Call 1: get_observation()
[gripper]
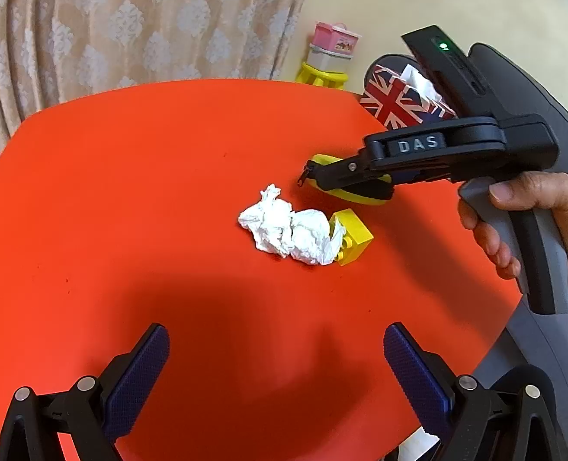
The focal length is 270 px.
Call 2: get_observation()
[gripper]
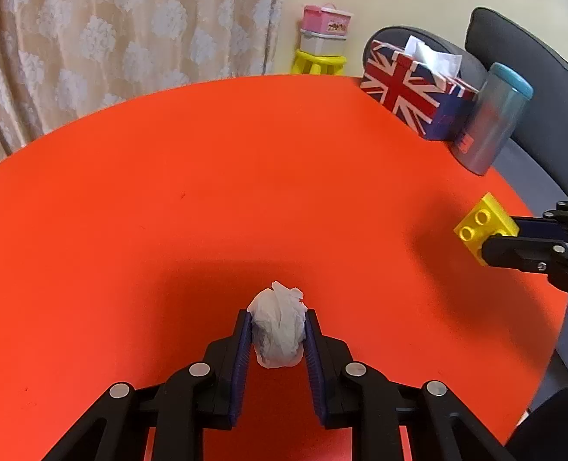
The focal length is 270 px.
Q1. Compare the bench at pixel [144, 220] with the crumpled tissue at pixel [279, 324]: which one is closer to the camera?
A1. the crumpled tissue

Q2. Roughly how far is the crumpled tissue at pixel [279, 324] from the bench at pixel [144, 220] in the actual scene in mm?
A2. about 134mm

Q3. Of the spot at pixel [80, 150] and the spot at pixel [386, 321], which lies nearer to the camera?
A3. the spot at pixel [386, 321]

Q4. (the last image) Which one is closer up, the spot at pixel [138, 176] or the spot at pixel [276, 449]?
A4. the spot at pixel [276, 449]

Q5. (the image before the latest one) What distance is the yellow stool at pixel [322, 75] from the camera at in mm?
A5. about 1324mm

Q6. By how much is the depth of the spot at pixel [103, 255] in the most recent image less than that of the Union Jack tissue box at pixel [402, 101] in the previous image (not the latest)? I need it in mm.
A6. 241mm

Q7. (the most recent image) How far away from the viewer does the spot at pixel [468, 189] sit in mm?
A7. about 267mm

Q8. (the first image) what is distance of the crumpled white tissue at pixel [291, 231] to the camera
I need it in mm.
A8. about 188mm

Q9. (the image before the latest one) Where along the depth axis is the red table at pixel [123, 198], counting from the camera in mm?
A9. about 196mm

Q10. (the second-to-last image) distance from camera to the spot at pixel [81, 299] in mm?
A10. about 135mm

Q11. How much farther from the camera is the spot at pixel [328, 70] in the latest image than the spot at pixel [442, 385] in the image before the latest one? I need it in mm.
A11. 1217mm

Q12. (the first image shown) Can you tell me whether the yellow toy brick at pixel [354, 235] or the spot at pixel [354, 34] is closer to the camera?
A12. the yellow toy brick at pixel [354, 235]

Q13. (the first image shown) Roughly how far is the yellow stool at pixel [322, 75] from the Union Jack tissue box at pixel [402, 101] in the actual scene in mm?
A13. about 1136mm

